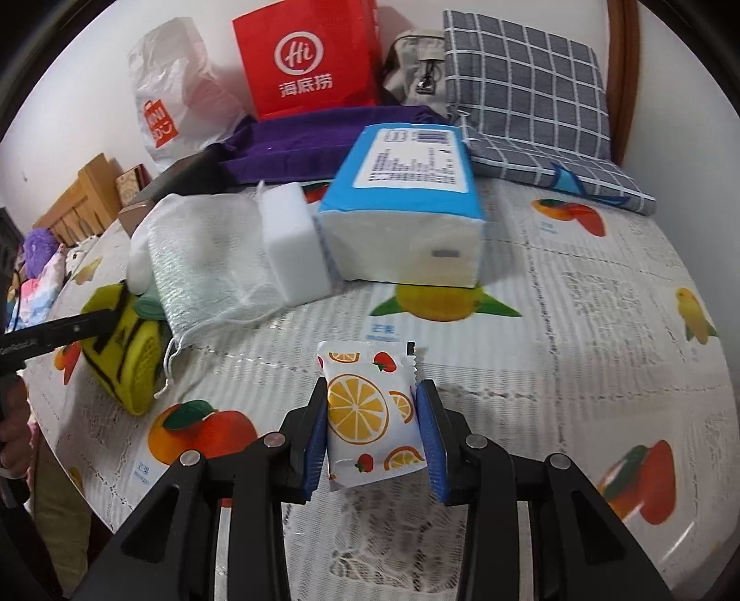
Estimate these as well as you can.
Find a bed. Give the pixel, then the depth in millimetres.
(577, 296), 160 mm
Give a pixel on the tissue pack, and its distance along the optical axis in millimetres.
(402, 222), 140 mm
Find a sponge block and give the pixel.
(293, 249)
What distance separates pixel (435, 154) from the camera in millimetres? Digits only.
172
